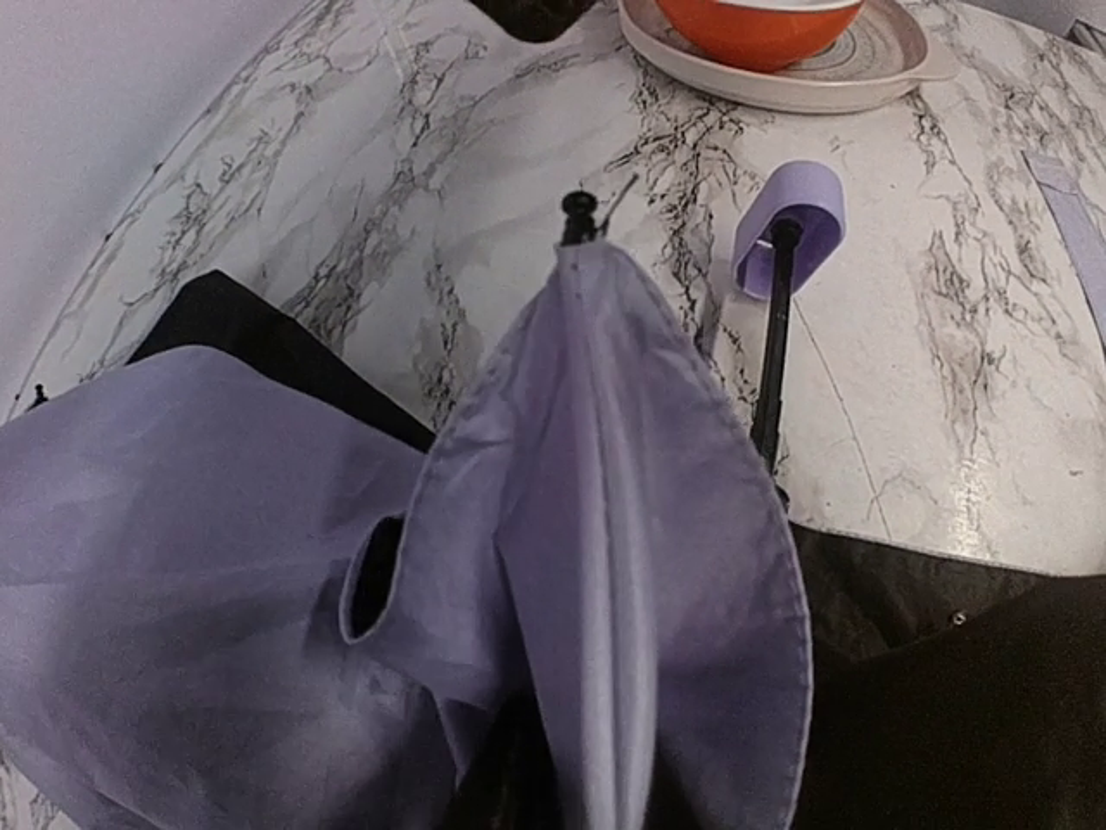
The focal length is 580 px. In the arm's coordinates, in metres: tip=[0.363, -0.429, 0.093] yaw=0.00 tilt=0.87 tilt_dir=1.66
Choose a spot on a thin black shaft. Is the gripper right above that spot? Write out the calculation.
Thin black shaft: pixel (785, 232)
Spot straight below the gripper: (569, 730)
Offset right in the picture ≈ 0.069 m
Offset up in the picture ≈ 0.139 m
Picture right, in the arm's axes = (cos(yaw), sin(yaw)) = (cos(0.00), sin(0.00)) = (1.000, 0.000)
Picture up, in the arm's axes = (-sin(yaw), cos(yaw)) = (0.000, 1.000)
Move = offset right · picture right + offset up · picture up = 0.069 · (1.000, 0.000) + 0.139 · (0.000, 1.000) = (0.069, 0.139) m
New position = tip + move = (0.363, -0.429) + (0.069, 0.139) = (0.432, -0.290) m
Length of the move = √(0.069² + 0.139²) = 0.155 m
Lined up (within 0.02 m)? 0.155 ≥ 0.02, so no
